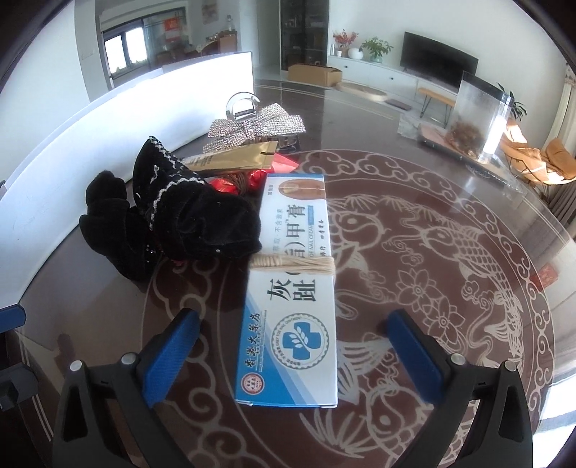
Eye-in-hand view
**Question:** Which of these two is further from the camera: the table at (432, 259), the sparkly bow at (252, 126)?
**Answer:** My answer is the sparkly bow.

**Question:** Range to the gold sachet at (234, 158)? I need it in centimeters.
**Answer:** Roughly 14.5 cm from the viewpoint.

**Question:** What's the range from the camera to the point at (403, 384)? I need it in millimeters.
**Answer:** Estimated at 90 mm.

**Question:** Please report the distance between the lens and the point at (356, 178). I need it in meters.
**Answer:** Somewhere near 0.186 m.

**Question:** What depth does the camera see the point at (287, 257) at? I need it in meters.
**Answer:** 0.109 m or so.

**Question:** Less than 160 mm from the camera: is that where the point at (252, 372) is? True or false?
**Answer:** true

